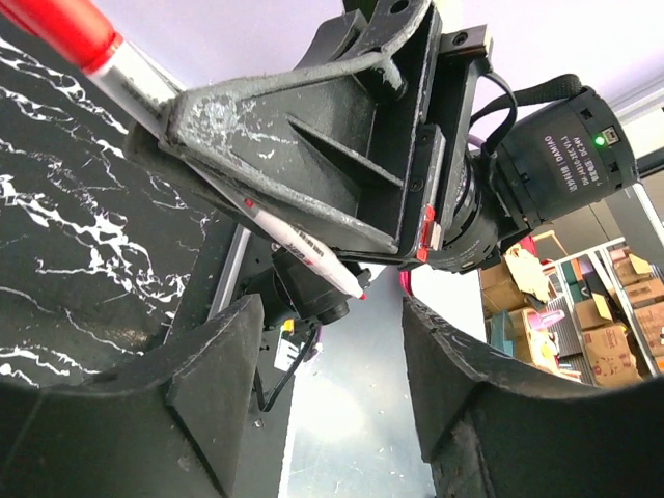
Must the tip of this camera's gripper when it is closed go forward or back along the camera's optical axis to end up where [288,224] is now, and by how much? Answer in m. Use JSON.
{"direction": "back", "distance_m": 0.028}

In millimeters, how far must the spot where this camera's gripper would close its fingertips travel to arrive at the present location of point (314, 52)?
99

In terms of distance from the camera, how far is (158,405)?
0.06 meters

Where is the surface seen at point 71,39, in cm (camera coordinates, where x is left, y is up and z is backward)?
(4.7, 3.8, -7.2)

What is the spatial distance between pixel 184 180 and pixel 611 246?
439.1cm

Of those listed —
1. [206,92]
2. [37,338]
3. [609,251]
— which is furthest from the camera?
[609,251]

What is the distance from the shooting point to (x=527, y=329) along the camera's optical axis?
2603mm

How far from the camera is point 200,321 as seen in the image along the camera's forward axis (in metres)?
0.43

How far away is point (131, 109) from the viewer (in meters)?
0.09

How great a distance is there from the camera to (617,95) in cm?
63.4

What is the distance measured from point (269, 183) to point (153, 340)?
32.9 centimetres

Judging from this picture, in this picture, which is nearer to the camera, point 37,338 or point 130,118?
point 37,338

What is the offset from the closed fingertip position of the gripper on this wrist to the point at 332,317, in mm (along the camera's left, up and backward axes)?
(-1, -43, -239)

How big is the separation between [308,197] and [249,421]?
358mm

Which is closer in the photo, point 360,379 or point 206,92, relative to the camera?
point 206,92

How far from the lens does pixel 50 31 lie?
0.07 m

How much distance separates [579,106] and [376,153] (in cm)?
12.4

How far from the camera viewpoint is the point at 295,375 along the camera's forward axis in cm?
48.2

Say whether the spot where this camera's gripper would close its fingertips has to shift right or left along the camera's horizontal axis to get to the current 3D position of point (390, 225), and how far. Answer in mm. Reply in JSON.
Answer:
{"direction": "right", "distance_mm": 21}

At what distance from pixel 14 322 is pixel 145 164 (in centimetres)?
29.3

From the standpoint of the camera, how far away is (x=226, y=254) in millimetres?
488

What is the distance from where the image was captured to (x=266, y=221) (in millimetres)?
117

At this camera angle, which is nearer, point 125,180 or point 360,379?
point 125,180

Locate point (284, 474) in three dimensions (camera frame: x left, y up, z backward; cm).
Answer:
(5.1, -23.0, -41.7)

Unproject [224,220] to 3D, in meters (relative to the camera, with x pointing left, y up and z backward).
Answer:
(0.135, 0.040, -0.503)

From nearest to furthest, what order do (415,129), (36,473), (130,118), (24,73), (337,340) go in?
(36,473) → (415,129) → (24,73) → (130,118) → (337,340)
